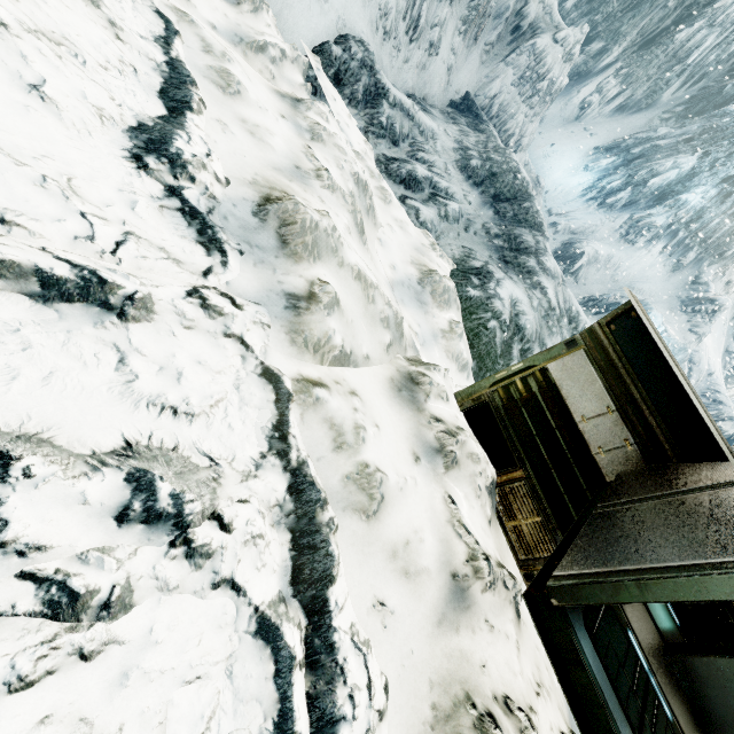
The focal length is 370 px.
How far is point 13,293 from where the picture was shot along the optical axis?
2703 mm

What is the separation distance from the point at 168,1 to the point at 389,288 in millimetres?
6344

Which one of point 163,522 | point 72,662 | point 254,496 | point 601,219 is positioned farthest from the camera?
point 601,219

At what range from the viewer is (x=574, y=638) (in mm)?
2873

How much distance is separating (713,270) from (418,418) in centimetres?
3197

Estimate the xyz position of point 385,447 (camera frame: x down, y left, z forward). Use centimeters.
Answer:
(114, -27, 518)

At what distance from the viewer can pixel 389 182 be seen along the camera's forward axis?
38.3 ft

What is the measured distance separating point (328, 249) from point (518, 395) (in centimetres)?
422

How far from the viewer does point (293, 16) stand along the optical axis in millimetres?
11375

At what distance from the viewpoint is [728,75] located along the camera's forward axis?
89.5ft

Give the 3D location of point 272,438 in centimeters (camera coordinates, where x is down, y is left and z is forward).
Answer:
(78, 103, 399)

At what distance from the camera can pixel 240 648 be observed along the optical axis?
283cm

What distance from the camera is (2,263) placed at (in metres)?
2.67

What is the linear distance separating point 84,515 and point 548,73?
25237mm

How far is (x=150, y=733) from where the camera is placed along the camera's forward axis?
2205mm

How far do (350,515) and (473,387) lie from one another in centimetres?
386

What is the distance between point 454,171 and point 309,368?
40.6ft

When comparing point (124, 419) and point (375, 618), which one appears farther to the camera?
point (375, 618)

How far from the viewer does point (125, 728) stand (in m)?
2.12

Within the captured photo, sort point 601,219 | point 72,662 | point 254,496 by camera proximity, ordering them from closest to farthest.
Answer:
1. point 72,662
2. point 254,496
3. point 601,219

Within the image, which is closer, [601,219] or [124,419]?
[124,419]

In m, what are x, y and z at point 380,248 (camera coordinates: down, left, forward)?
(-2.91, -0.32, 8.99)

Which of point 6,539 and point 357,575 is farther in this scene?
point 357,575
